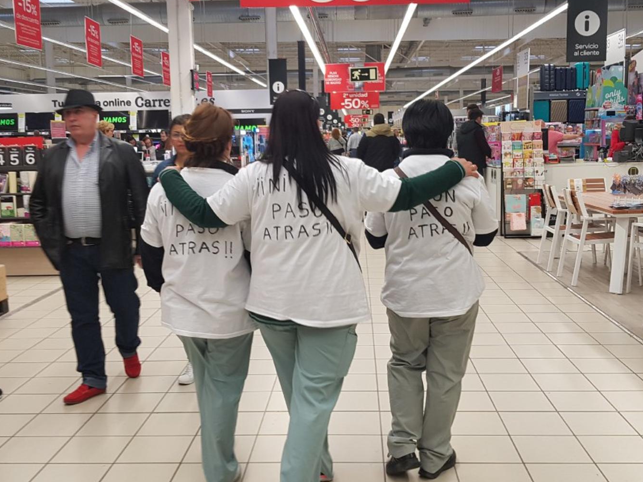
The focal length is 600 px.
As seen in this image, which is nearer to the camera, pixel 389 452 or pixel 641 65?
pixel 389 452

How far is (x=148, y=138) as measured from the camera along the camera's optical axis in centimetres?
1369

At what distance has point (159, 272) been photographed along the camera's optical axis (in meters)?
2.78

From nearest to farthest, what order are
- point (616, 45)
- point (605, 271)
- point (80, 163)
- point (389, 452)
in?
point (389, 452) → point (80, 163) → point (605, 271) → point (616, 45)

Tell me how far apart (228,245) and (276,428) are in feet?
4.11

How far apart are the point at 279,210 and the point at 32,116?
1533 cm

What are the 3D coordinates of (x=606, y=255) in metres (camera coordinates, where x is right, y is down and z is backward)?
(3.26, 0.17, -6.85)

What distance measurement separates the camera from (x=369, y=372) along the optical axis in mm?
3889

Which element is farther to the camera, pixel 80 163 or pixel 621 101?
pixel 621 101

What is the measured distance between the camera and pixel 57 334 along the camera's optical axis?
15.8ft

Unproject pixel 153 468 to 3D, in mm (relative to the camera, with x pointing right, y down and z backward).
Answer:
(-750, 1017, -2800)

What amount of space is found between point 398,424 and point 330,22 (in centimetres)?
1818

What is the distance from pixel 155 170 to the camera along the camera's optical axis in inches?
166

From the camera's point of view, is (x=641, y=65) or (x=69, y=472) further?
(x=641, y=65)

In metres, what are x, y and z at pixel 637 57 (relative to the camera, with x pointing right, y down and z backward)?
(5.07, -2.95, -9.43)

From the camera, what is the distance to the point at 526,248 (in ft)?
26.5

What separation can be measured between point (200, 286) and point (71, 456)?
4.07ft

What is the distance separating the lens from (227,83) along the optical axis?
1416 inches

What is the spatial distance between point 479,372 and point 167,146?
2.64 m

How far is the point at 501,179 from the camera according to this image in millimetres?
8789

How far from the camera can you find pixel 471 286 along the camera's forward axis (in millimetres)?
2446

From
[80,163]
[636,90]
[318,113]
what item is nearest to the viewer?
[318,113]

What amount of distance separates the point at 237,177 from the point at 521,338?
3066mm
